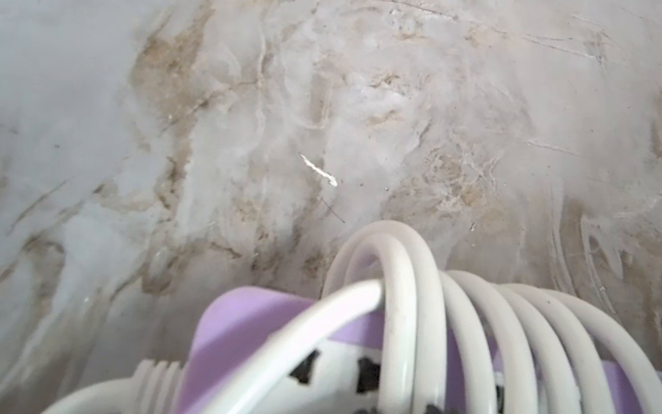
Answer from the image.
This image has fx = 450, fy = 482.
Which is closer to the camera if you compare pixel (569, 217) and pixel (5, 302)? -> Pixel (5, 302).
How far off is pixel (569, 217) from pixel (321, 221)? -> Approx. 0.112 meters.
ok so pixel (203, 221) and pixel (554, 406), which one is further away from the camera in this shot -> Pixel (203, 221).
